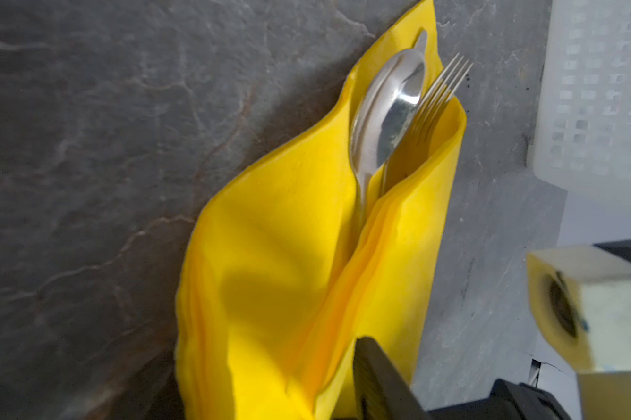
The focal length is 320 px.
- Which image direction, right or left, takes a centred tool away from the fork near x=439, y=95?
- Left
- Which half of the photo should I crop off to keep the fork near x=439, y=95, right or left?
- Left
